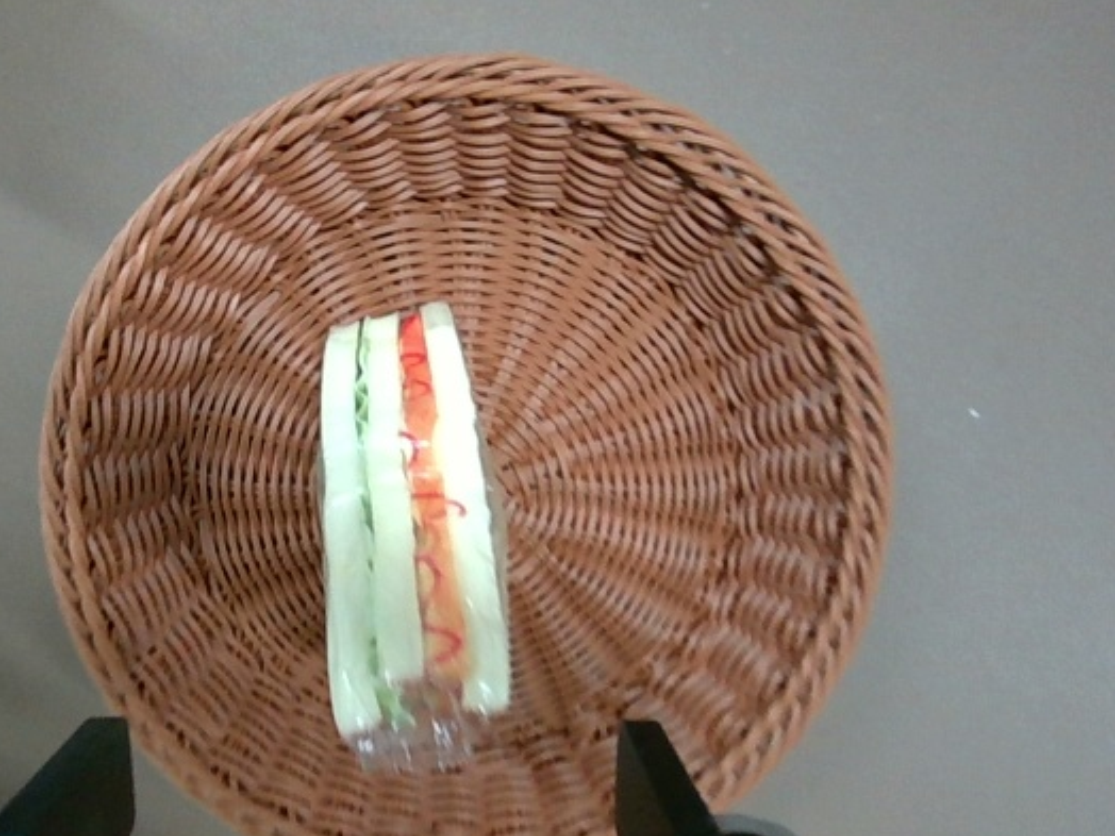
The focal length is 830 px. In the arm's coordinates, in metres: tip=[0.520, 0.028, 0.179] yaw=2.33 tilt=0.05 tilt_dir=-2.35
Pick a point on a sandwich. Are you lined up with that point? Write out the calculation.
Sandwich: at (411, 532)
Spot straight below the gripper: (395, 638)
Offset right in the image ≈ 0.004 m
Offset up in the image ≈ 0.024 m
Image right, in the arm's axes = (cos(yaw), sin(yaw)) = (cos(2.33), sin(2.33)) = (-0.688, 0.725)
Image up, in the arm's axes = (-sin(yaw), cos(yaw)) = (-0.725, -0.688)
Move = offset right * image right + offset up * image up = 0.004 * (-0.688, 0.725) + 0.024 * (-0.725, -0.688) = (-0.020, -0.014) m
New position = tip + move = (0.520, 0.028) + (-0.020, -0.014) = (0.500, 0.014) m
Length of the move = sqrt((-0.020)^2 + (-0.014)^2) = 0.024 m
Lined up (within 0.02 m)? 0.024 >= 0.02, so no
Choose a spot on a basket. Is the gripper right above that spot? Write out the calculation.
Basket: at (692, 330)
Spot straight below the gripper: (395, 638)
Offset right in the image ≈ 0.110 m
Offset up in the image ≈ 0.086 m
Image right, in the arm's axes = (cos(yaw), sin(yaw)) = (cos(2.33), sin(2.33)) = (-0.688, 0.725)
Image up, in the arm's axes = (-sin(yaw), cos(yaw)) = (-0.725, -0.688)
Move = offset right * image right + offset up * image up = 0.110 * (-0.688, 0.725) + 0.086 * (-0.725, -0.688) = (-0.138, 0.021) m
New position = tip + move = (0.520, 0.028) + (-0.138, 0.021) = (0.382, 0.049) m
Length of the move = sqrt((-0.138)^2 + 0.021^2) = 0.140 m
Lined up (within 0.02 m)? 0.140 >= 0.02, so no
